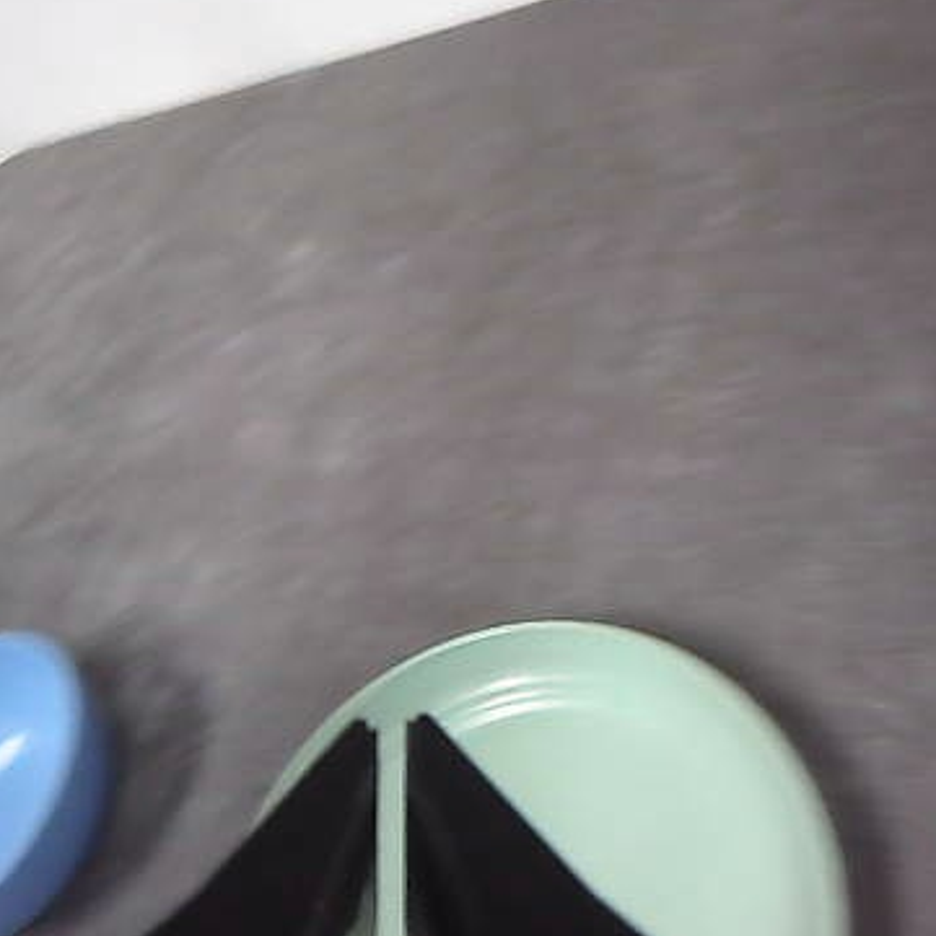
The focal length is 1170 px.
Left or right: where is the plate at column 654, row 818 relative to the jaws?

Right.

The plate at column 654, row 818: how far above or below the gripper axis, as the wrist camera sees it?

Down by 163 mm.

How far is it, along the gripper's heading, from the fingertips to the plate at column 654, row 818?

202 mm.

